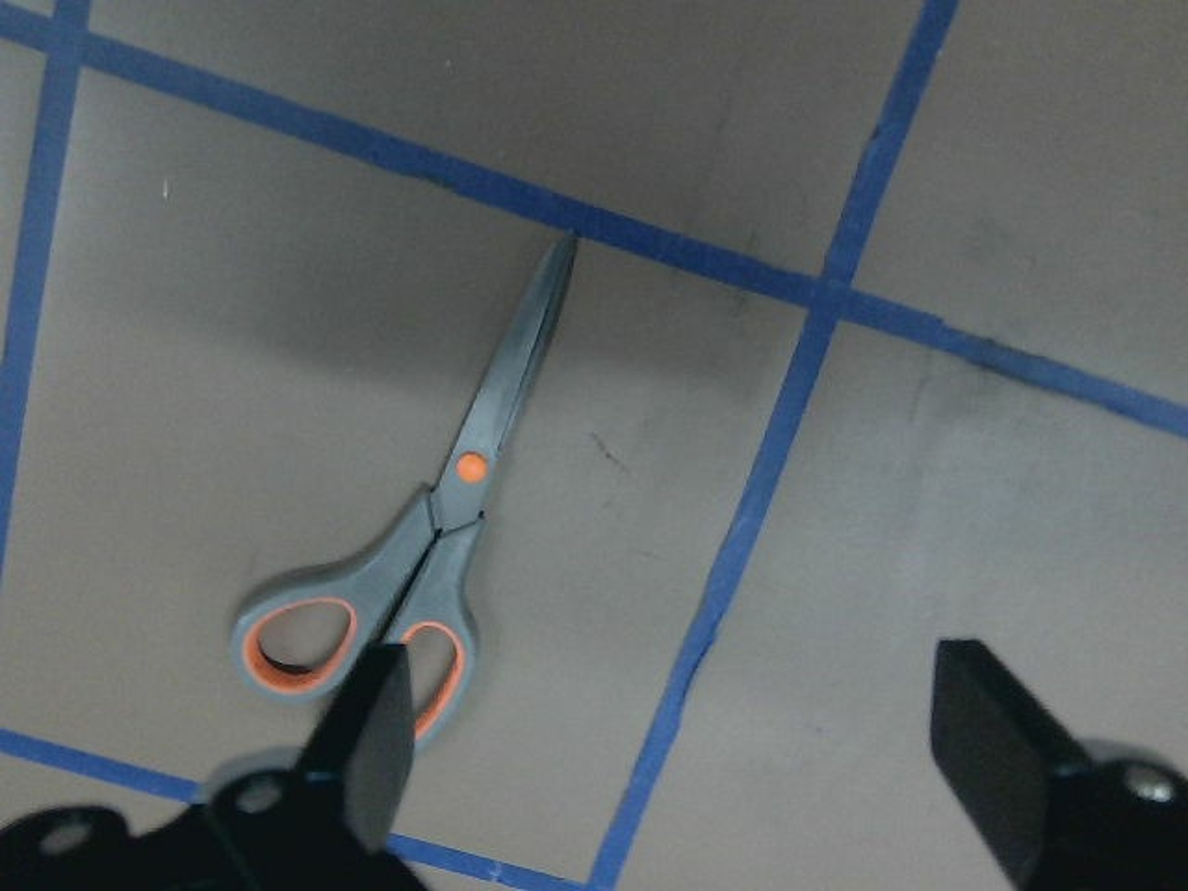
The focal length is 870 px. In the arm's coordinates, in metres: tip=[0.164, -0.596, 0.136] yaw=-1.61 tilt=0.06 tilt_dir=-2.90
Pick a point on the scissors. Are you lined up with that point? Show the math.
Scissors: at (398, 593)
Spot straight below the gripper: (646, 456)
Gap right in the image ≈ -0.083 m
Gap up in the image ≈ -0.044 m
Image right, in the arm's axes = (cos(yaw), sin(yaw)) = (cos(-1.61), sin(-1.61)) = (-0.039, -0.999)
Image up, in the arm's axes = (-sin(yaw), cos(yaw)) = (0.999, -0.039)
Move = gap right * image right + gap up * image up = -0.083 * (-0.039, -0.999) + (-0.044) * (0.999, -0.039) = (-0.041, 0.085) m
New position = tip + move = (0.164, -0.596) + (-0.041, 0.085) = (0.123, -0.511) m
Length of the move = sqrt((-0.041)^2 + 0.085^2) = 0.094 m
Lined up (within 0.02 m)? 0.094 >= 0.02, so no
